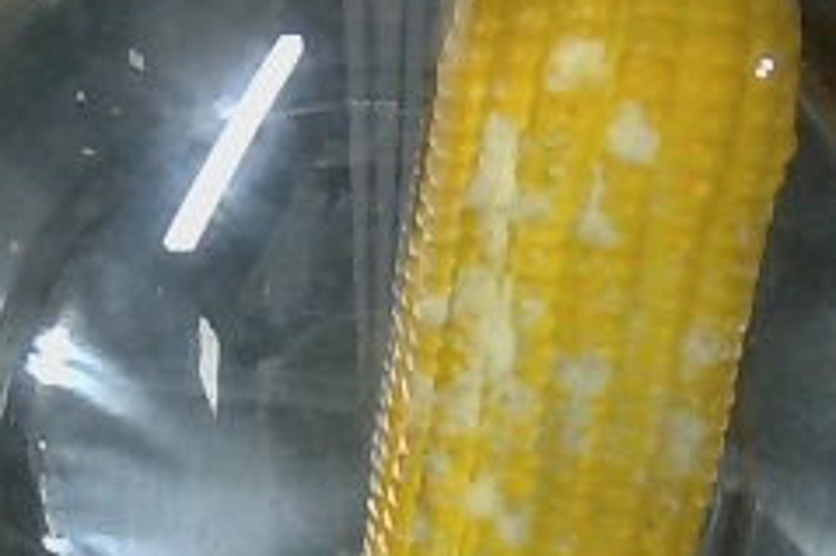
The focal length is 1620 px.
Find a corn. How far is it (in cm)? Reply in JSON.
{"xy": [617, 89], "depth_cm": 21.2}
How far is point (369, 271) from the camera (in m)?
0.278
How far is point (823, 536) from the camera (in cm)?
27.8
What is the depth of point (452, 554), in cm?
23.3
